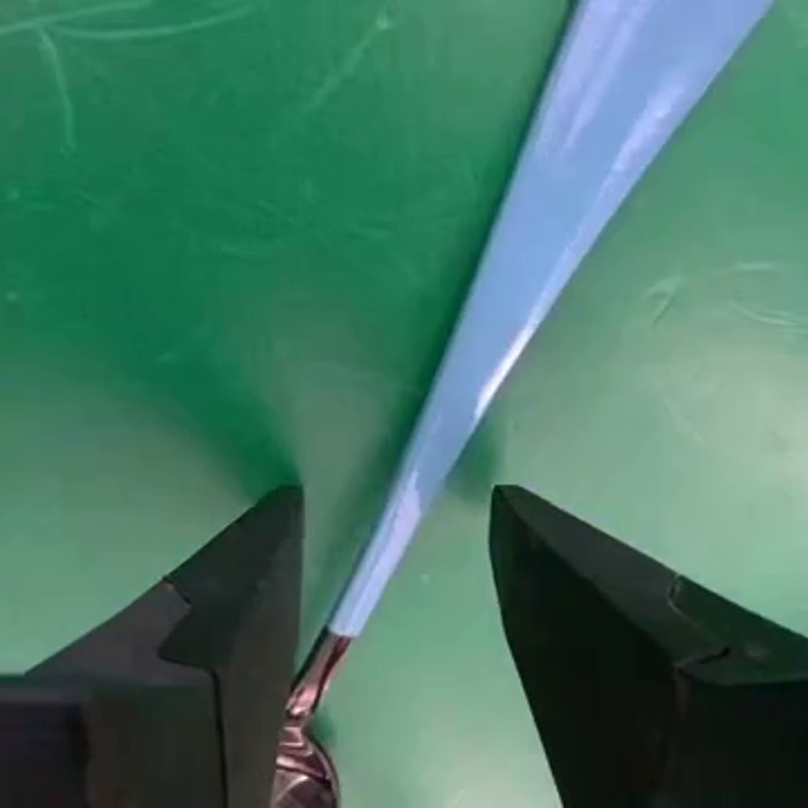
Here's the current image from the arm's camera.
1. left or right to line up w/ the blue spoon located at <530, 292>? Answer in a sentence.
The answer is right.
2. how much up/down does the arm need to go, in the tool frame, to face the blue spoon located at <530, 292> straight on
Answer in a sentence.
I'd say 3.4 centimetres up.
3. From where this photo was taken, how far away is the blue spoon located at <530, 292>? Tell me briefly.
Close to 9.9 centimetres.
